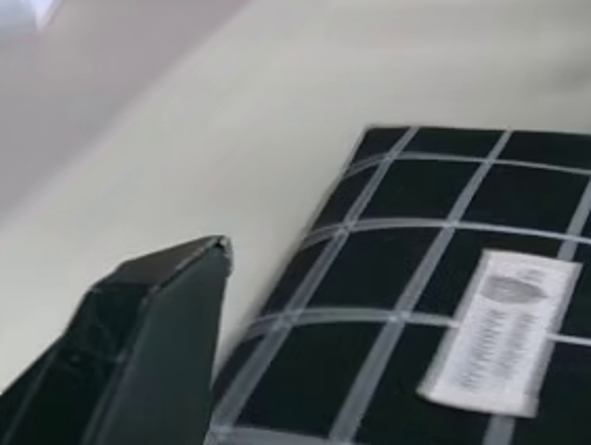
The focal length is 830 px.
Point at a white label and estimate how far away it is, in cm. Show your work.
Pixel: (491, 362)
Endpoints: (457, 318), (547, 345)
Apparent size = sqrt((547 - 457)^2 + (345 - 318)^2) = 94 px
Physical size: about 2.5 cm
Distance = focal length * physical size / apparent size = 830 * 2.5 / 94 = 22.1 cm
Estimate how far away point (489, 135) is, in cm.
28.9
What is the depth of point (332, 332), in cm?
22.0
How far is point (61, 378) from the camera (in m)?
0.068
